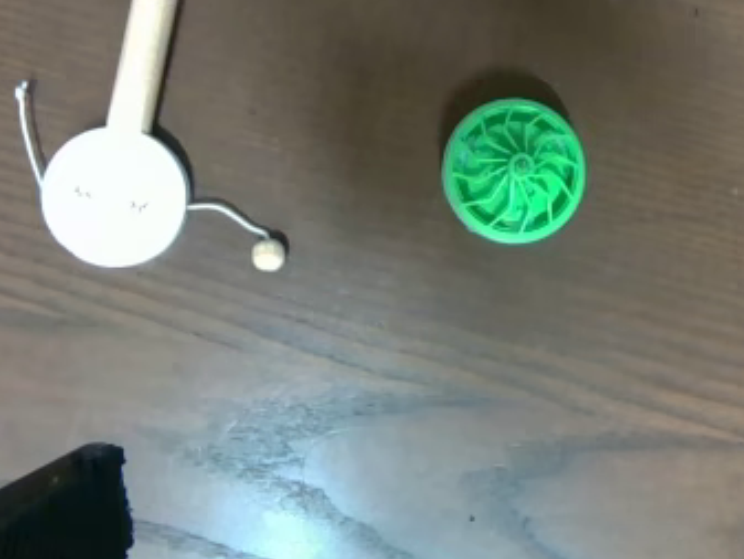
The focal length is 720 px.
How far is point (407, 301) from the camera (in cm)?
27.6
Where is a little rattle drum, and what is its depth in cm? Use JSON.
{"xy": [113, 182], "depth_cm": 25.7}
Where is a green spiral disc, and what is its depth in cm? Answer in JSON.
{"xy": [515, 164], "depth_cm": 25.2}
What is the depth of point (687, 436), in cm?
28.5
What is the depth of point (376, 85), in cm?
27.7
